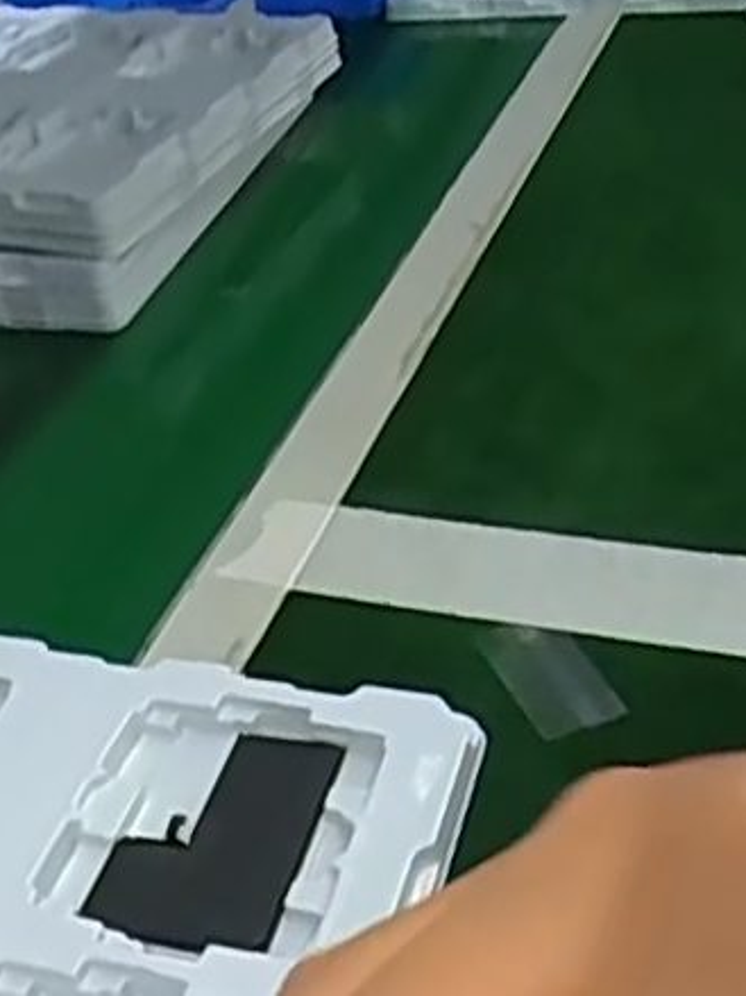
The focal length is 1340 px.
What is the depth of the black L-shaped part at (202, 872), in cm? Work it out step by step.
Endpoints: (251, 734), (167, 948)
Physical size ~ 7.2 cm
Apparent size = sqrt((251 - 167)**2 + (948 - 734)**2) = 230 px
Distance = focal length * physical size / apparent size = 1340 * 7.2 / 230 = 41.9 cm
